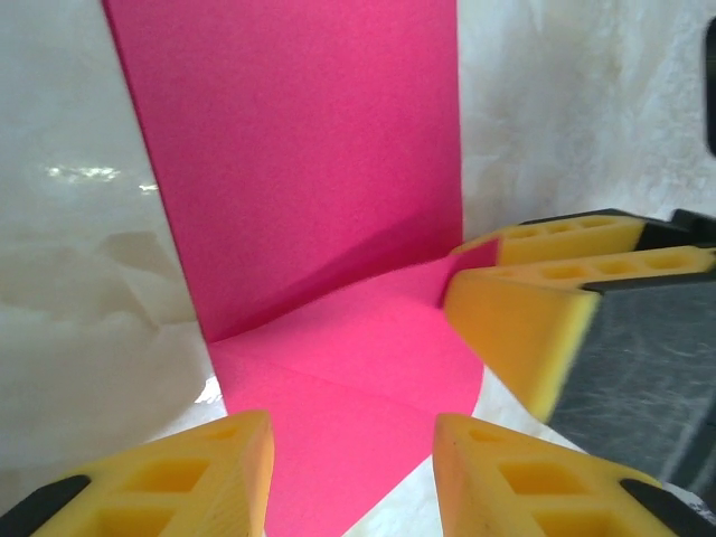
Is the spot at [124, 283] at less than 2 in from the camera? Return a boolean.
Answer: False
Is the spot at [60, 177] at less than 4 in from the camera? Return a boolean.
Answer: True
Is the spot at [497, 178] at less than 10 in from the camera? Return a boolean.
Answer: True
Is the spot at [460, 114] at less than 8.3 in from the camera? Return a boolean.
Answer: True
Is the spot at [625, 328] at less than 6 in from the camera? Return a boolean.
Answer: True
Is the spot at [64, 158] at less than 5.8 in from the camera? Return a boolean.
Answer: True
